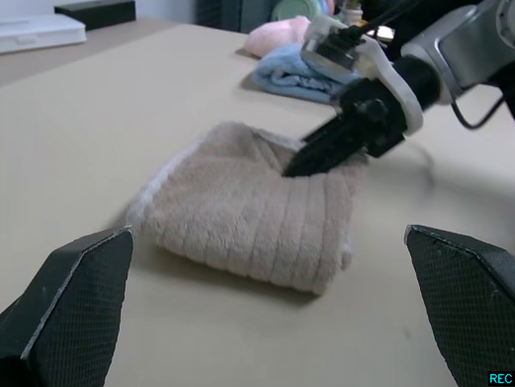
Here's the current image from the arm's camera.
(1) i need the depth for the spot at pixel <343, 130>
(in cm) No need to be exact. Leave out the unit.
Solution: 30
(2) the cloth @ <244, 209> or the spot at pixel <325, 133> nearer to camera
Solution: cloth @ <244, 209>
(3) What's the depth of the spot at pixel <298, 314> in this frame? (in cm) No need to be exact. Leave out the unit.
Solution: 21
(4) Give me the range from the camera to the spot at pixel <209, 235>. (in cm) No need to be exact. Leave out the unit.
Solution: 22
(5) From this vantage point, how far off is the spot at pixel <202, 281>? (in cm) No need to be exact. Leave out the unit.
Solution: 22
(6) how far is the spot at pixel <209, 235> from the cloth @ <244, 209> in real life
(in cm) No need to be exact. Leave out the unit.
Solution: 3
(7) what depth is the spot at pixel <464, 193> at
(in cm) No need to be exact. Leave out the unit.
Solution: 35
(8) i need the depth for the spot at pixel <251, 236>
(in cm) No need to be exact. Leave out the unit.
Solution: 22
